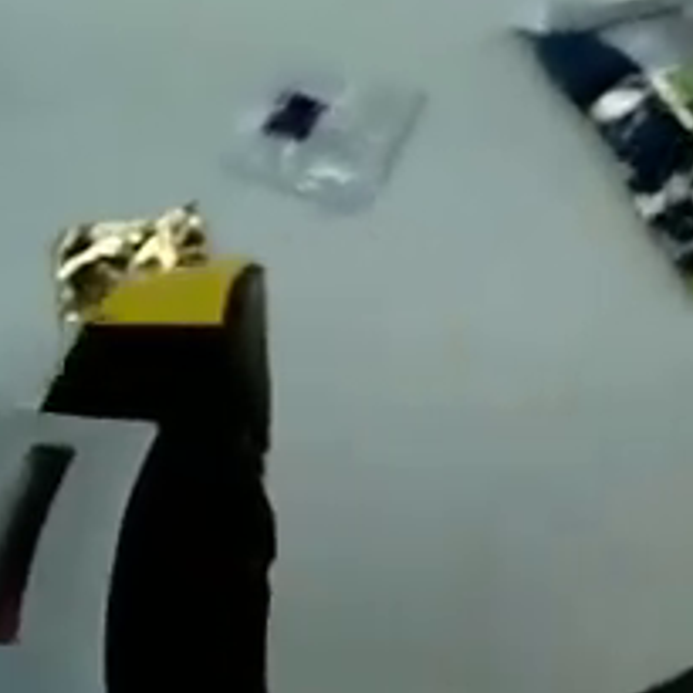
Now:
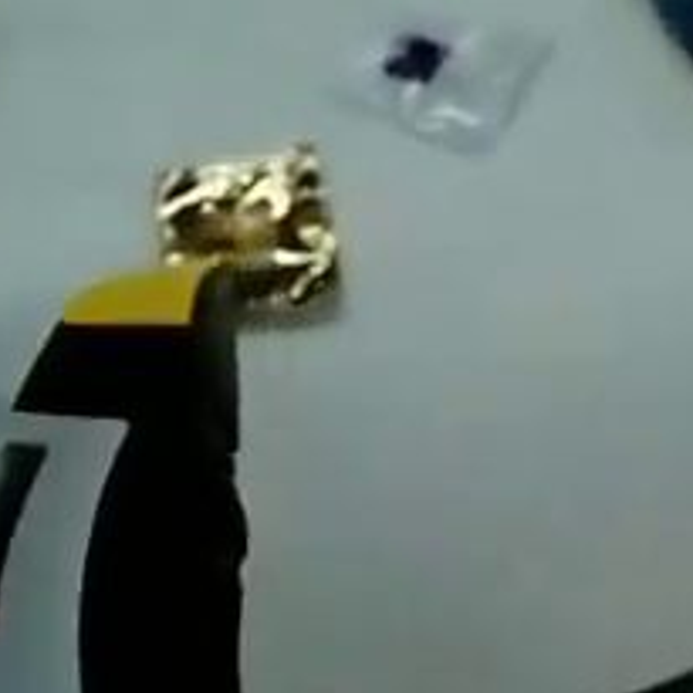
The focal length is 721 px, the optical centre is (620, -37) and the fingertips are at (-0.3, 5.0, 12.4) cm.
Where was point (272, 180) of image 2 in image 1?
[160, 239]
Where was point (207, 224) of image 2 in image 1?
[103, 283]
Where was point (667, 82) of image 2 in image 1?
[546, 127]
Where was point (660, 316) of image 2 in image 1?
[541, 364]
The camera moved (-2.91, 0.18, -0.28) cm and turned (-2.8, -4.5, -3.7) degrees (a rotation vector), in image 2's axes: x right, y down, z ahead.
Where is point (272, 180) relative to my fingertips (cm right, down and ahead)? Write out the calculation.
In image 1: (160, 239)
Lens distortion: too large to triangulate
Depth ≈ 21.9 cm
Right of the camera ≈ -12.0 cm
Down from the camera ≈ 7.5 cm
From the fingertips = (right, down, depth) - fingertips = (-12.0, 7.5, 21.9) - (-0.3, 5.0, 12.4) = (-11.7, 2.5, 9.5) cm
Between the fingers? no
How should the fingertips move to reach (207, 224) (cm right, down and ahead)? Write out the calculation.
In image 1: (103, 283)
Lens distortion: too large to triangulate
Depth ≈ 20.0 cm
Right of the camera ≈ -13.8 cm
Down from the camera ≈ 8.7 cm
From the fingertips = (right, down, depth) - fingertips = (-13.8, 8.7, 20.0) - (-0.3, 5.0, 12.4) = (-13.5, 3.7, 7.6) cm
Between the fingers? no
